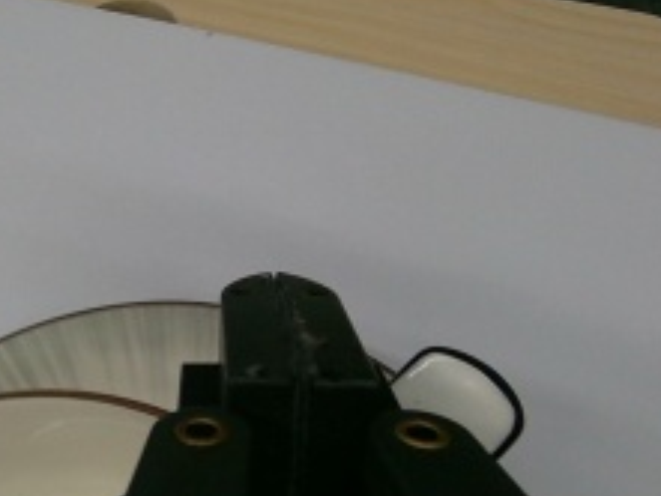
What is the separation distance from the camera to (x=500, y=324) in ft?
0.69

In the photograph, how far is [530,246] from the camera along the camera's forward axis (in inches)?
8.90

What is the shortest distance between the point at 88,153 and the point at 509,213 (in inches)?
5.88

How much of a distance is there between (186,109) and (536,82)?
153 mm

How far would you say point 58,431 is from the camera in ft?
0.35

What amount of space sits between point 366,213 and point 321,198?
0.052 feet

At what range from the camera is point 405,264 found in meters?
0.22

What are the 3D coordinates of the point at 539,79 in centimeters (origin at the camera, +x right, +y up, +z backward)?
(8.7, 7.2, -30.3)

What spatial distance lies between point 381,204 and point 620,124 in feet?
0.32

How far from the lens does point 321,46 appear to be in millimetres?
303

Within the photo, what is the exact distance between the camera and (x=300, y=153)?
239mm

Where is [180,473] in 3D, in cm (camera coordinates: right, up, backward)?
(-1.5, -2.3, -6.4)

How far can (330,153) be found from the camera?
24.0cm

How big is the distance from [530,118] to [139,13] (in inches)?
7.33

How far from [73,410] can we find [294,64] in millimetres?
191

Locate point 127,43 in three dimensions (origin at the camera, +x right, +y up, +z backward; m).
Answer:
(-0.085, 0.086, -0.265)

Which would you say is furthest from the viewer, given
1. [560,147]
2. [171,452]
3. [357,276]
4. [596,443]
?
[560,147]

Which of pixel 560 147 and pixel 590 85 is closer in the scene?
pixel 560 147

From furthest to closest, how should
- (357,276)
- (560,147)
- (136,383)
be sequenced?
(560,147)
(357,276)
(136,383)

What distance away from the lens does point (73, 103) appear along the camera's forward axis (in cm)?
24.4

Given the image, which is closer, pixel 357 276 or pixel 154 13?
pixel 357 276

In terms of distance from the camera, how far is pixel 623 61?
0.32 meters

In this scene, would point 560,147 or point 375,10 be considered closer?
point 560,147
